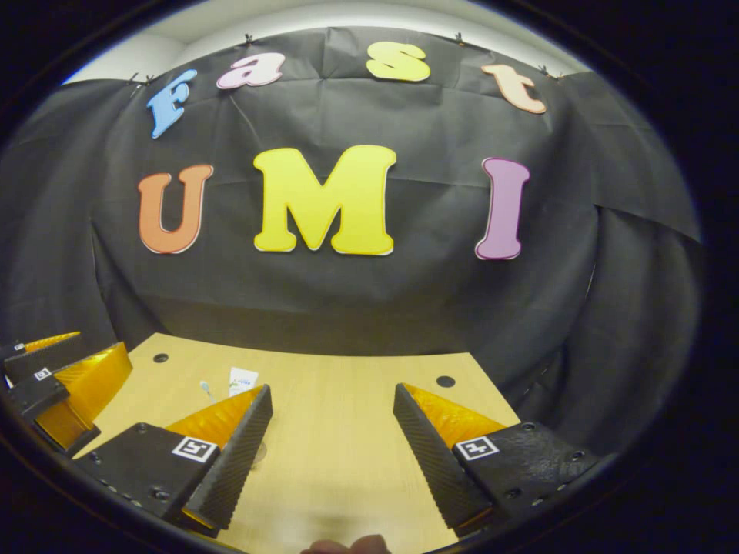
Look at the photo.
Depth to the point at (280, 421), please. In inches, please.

About 16.4 inches.

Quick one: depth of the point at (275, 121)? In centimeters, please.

45.8 centimeters, roughly.

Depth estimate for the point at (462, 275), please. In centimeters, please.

Approximately 58.8 centimeters.

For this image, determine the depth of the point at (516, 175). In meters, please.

Approximately 0.514 meters.

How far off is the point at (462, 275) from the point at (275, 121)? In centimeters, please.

Looks like 63.5 centimeters.

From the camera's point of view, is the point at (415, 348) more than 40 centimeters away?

yes

